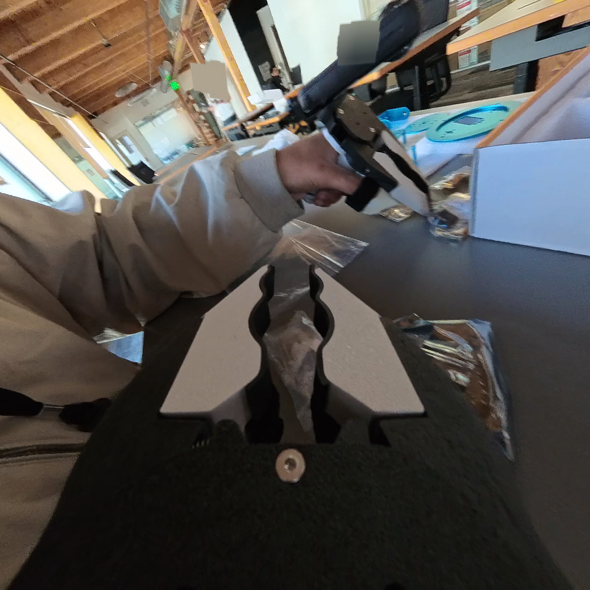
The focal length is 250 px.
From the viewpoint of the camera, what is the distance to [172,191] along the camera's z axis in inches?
12.92

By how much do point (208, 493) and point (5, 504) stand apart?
223mm

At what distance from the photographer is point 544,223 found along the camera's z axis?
0.195 meters

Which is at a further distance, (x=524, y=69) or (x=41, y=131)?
(x=41, y=131)

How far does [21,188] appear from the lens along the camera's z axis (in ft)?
11.291

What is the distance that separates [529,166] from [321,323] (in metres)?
0.204

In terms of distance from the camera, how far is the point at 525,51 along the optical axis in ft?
2.815

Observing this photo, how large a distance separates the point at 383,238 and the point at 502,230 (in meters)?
0.117

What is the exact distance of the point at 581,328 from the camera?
0.158 m

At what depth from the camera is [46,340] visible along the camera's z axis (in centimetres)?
24.8

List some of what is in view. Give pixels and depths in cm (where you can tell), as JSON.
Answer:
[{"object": "flat clear bag", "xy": [319, 249]}, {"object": "crumpled clear bag", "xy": [293, 351]}, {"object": "dark table", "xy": [447, 287], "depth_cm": 22.2}, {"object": "foil bag", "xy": [463, 367], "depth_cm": 15.0}]

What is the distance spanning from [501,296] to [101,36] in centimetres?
739.8

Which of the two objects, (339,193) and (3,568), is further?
(339,193)

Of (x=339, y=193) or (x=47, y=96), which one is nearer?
(x=339, y=193)

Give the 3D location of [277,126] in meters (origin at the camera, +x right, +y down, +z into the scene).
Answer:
(-0.206, -1.958, 2.881)

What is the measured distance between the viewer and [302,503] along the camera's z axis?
0.146 feet

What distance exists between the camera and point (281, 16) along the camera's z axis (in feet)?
15.676

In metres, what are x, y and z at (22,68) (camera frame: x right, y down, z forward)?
(-4.618, -3.841, 4.201)
